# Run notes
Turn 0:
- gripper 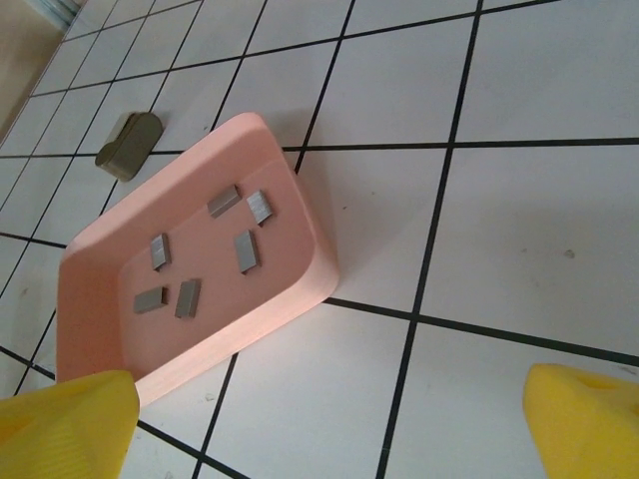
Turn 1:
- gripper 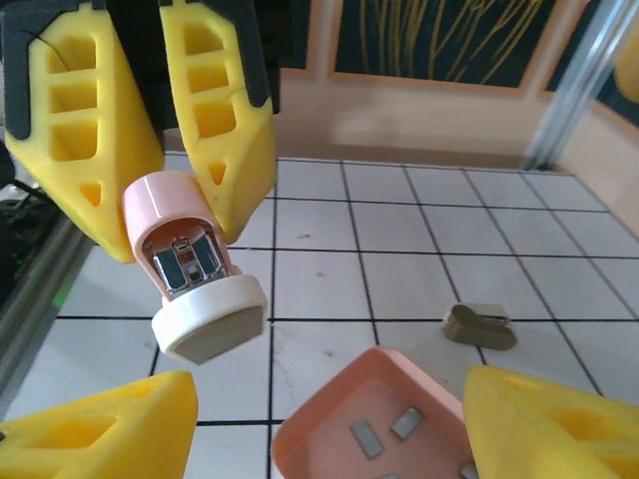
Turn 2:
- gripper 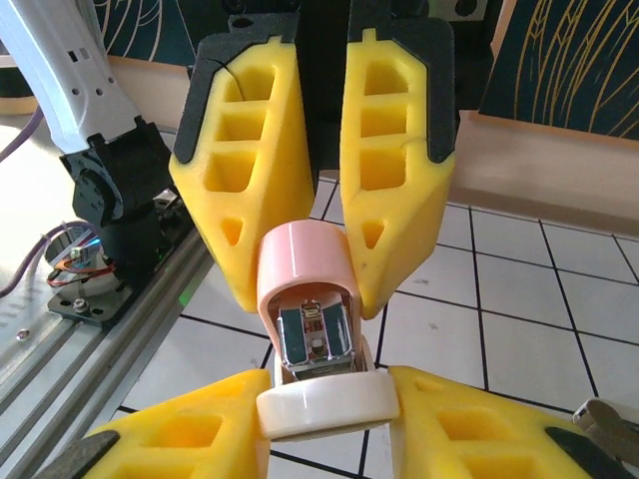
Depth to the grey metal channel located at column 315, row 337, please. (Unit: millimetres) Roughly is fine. 80
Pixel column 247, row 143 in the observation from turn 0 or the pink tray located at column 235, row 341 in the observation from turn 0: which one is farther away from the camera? pixel column 247, row 143 in the observation from turn 0
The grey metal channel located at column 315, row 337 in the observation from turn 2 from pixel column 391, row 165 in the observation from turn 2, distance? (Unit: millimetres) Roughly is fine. 43
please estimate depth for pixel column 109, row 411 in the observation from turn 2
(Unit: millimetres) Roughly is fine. 314
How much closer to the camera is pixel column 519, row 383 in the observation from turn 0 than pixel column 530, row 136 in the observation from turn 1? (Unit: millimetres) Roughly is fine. 538
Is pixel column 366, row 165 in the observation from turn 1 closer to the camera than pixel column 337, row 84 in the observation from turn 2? No
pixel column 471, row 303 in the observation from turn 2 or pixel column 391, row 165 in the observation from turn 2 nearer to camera pixel column 391, row 165 in the observation from turn 2
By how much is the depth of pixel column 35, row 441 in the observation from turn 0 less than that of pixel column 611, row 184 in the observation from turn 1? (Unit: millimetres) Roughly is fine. 527
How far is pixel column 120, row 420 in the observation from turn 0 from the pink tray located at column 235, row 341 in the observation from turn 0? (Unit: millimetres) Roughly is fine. 126
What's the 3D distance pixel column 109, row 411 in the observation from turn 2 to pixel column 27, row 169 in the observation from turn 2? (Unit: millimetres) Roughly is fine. 441
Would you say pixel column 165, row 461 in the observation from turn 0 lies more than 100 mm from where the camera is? Yes
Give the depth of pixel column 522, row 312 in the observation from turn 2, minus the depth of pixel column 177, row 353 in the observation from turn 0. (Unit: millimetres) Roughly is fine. 178
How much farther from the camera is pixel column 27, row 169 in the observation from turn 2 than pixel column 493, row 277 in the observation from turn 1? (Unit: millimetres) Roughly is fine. 114
